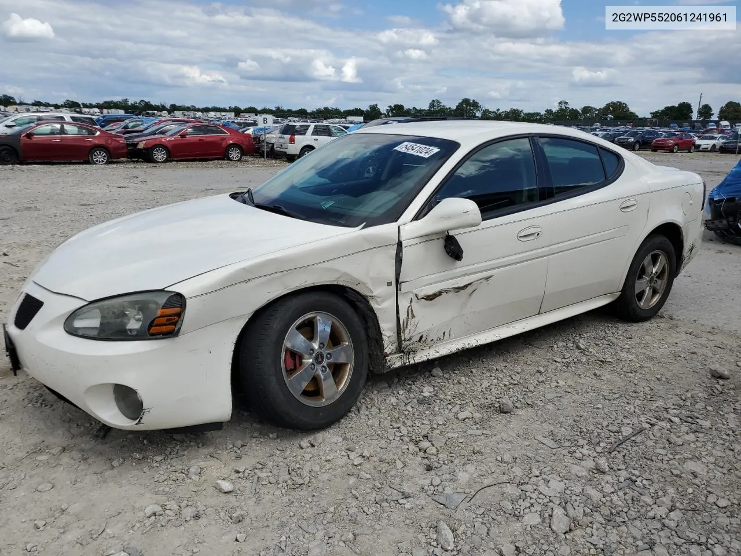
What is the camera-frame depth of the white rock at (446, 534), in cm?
253.7
